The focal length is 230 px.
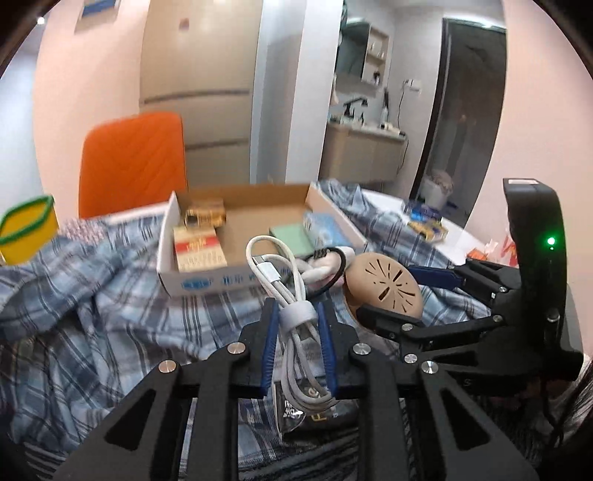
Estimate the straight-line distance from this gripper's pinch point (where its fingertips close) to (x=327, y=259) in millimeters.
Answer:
53

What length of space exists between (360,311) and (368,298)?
0.012 meters

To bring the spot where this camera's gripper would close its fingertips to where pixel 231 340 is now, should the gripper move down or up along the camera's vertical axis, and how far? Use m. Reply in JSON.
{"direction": "down", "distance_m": 0.047}

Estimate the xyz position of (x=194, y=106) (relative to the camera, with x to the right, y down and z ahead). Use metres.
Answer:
(-0.424, -0.588, 0.753)

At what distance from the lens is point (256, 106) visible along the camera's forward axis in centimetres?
133.5

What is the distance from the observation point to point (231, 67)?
2.352ft

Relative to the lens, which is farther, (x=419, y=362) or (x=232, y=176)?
(x=232, y=176)

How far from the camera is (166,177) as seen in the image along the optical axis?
49.6 centimetres

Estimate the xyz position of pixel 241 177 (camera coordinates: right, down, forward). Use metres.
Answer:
(-0.264, -0.344, 1.070)

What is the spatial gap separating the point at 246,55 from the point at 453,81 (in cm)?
288.5

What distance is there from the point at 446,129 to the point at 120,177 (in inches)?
132.85

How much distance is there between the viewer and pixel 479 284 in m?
0.138

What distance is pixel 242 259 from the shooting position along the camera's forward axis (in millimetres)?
277

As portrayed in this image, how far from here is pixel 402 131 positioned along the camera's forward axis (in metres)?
1.685

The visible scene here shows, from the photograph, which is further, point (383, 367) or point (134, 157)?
point (134, 157)

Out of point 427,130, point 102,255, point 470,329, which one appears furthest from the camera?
point 427,130

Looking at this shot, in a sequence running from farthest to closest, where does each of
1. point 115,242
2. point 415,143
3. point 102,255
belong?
1. point 415,143
2. point 115,242
3. point 102,255

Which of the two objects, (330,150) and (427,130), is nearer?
(330,150)

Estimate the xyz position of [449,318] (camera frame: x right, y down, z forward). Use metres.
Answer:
(0.185, 0.086, 0.219)

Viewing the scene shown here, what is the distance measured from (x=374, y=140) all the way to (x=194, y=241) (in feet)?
4.973

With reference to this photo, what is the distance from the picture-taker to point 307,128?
1.153m

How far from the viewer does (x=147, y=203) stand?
51.2 centimetres

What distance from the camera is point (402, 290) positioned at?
175 mm

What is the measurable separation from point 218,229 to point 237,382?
0.282 meters

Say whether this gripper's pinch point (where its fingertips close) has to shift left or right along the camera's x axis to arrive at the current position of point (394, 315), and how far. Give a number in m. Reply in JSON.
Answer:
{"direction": "right", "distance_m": 0.067}

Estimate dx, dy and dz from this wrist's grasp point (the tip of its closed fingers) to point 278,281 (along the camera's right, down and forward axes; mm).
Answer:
(-10, -15, 1)

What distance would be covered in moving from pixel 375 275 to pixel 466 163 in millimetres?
3182
